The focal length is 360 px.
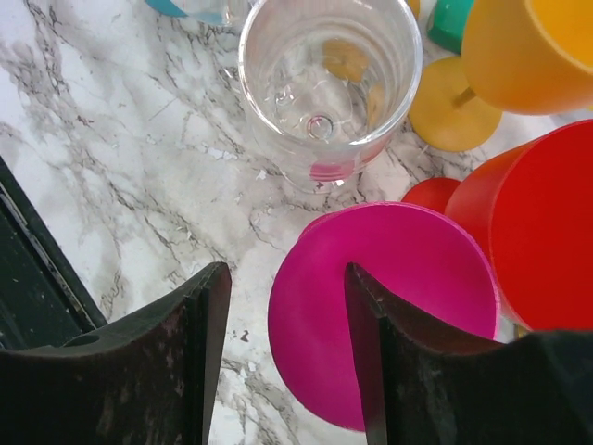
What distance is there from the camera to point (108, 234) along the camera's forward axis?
0.981 feet

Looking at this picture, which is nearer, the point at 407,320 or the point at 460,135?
the point at 407,320

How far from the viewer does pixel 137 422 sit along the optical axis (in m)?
0.070

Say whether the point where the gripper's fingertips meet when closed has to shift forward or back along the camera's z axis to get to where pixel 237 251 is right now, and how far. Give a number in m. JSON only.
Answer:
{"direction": "forward", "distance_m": 0.147}

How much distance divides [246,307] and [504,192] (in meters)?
0.219

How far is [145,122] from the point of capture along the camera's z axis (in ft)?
0.967

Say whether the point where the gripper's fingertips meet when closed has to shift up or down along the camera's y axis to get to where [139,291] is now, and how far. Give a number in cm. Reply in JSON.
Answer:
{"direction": "down", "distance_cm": 3.6}

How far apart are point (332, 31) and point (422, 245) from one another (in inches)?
3.46

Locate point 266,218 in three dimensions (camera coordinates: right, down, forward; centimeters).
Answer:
(-2.7, -0.5, 29.4)

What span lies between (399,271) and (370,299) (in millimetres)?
44

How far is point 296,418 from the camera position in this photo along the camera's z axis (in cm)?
29.9

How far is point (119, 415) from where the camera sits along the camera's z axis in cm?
6.3

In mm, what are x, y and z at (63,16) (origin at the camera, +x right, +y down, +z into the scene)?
(-193, -171, 294)

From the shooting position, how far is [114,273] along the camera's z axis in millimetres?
300

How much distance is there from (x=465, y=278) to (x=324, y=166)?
65 millimetres

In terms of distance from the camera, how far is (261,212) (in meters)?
0.294

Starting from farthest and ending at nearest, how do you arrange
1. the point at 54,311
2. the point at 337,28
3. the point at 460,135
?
1. the point at 54,311
2. the point at 460,135
3. the point at 337,28

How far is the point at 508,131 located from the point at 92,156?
0.337m

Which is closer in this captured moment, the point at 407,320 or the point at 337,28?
the point at 407,320

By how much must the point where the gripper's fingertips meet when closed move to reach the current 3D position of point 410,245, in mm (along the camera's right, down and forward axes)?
(47, -12, -14)

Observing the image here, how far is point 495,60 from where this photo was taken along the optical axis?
0.154 m

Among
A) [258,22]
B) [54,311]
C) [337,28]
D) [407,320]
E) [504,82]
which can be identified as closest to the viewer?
[407,320]

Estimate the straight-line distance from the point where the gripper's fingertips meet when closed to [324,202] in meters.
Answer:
0.150

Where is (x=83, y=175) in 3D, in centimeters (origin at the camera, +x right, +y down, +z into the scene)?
(-17.8, -4.1, 29.8)

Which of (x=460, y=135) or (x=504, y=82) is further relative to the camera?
(x=460, y=135)

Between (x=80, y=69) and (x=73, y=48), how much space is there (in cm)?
1.7

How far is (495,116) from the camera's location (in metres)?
0.283
